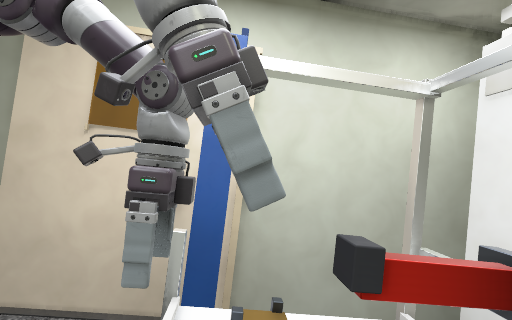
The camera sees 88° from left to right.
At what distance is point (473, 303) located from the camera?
0.258 metres

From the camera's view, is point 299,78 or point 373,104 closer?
point 299,78

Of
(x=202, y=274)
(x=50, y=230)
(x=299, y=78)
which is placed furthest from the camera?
(x=50, y=230)

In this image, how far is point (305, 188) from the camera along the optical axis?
2.361 meters

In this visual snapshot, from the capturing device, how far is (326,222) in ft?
7.778

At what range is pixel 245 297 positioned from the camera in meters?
2.279

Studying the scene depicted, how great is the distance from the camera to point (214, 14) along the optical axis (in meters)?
0.215

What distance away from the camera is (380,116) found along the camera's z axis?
2.453 metres

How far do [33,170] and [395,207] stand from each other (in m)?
3.033

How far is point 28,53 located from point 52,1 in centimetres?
233.3

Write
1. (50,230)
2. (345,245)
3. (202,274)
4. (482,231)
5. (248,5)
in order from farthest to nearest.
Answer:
(248,5) → (50,230) → (482,231) → (202,274) → (345,245)

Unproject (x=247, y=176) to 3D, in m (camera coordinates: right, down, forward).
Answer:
(-0.006, 0.012, 0.186)

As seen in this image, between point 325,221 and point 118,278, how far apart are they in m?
1.758

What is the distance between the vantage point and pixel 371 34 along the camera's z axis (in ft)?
8.100

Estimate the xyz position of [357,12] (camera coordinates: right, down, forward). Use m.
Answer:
(0.941, -1.368, 2.462)

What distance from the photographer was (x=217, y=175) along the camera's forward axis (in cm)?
121.5

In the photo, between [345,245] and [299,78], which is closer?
[345,245]

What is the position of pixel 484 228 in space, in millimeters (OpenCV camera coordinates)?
(1300, 390, 1511)

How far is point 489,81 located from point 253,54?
197.5 centimetres

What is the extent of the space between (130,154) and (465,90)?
10.171 ft

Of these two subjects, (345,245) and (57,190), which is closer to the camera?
(345,245)

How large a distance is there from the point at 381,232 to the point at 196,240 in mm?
1891

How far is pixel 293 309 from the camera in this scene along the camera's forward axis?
2317mm
